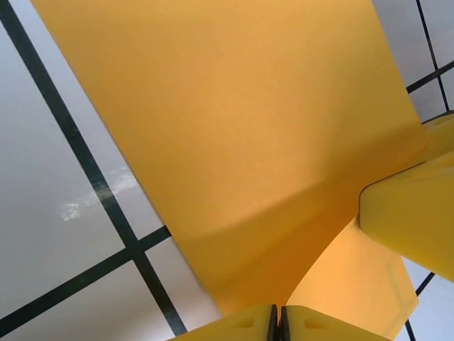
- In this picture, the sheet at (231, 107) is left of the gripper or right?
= left
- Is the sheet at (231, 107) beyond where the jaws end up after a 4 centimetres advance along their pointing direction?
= yes
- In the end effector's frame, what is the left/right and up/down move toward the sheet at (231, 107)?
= left: 1.7 centimetres / up: 4.3 centimetres
